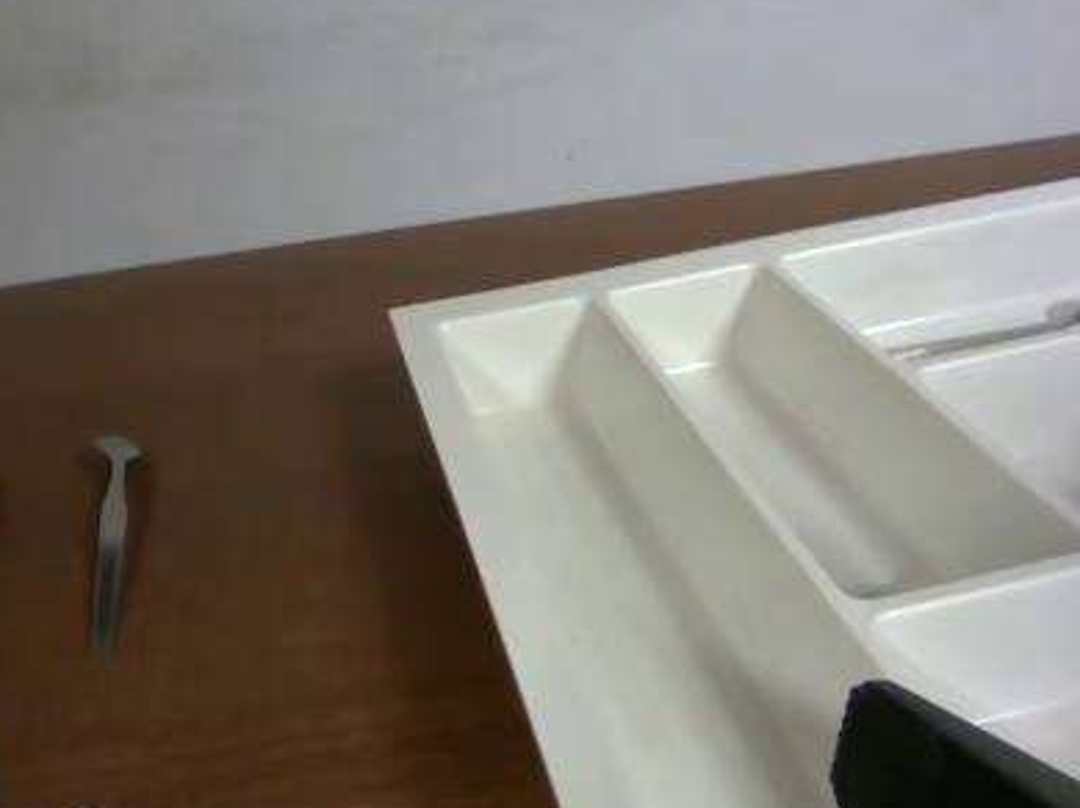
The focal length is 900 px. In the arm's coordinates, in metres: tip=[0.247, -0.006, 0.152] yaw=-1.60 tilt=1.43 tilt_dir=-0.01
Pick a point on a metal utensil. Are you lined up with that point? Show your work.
Metal utensil: at (112, 540)
Going straight down, the gripper lands: below the image
Error right in the image: about -0.145 m
Error up in the image: about 0.220 m
Image right, in the arm's axes = (cos(yaw), sin(yaw)) = (cos(-1.60), sin(-1.60)) = (-0.029, -1.000)
Image up, in the arm's axes = (-sin(yaw), cos(yaw)) = (1.000, -0.029)
Move = error right * image right + error up * image up = -0.145 * (-0.029, -1.000) + 0.220 * (1.000, -0.029) = (0.224, 0.139) m
New position = tip + move = (0.247, -0.006) + (0.224, 0.139) = (0.471, 0.133) m
Length of the move = sqrt(0.224^2 + 0.139^2) = 0.264 m
Lined up (within 0.02 m)? 0.264 >= 0.02, so no
